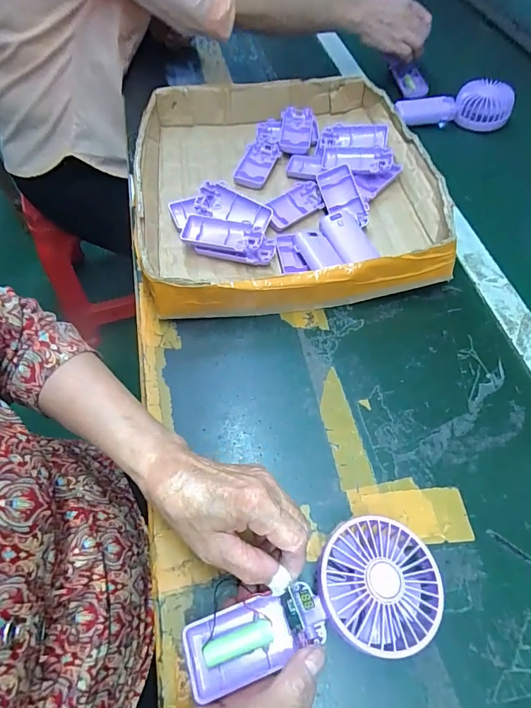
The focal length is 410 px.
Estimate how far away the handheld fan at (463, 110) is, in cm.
67.8
